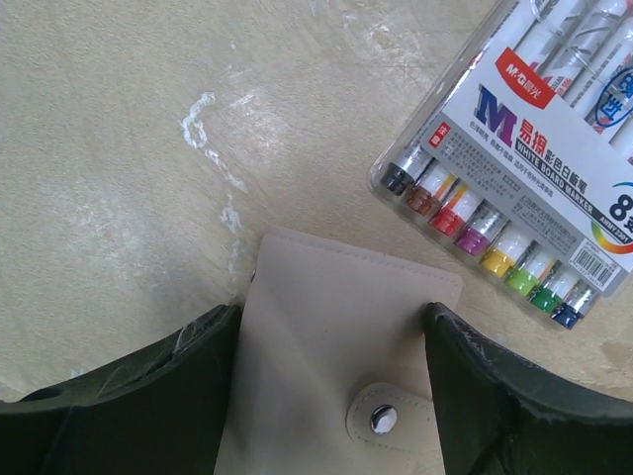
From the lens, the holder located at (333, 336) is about 13.8 cm away.
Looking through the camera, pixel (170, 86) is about 14.3 cm away.
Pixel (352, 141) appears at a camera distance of 14.8 cm.
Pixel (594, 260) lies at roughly 14.5 cm from the camera.
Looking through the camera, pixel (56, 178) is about 14.6 cm away.
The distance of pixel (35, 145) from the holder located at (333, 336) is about 11.4 cm.
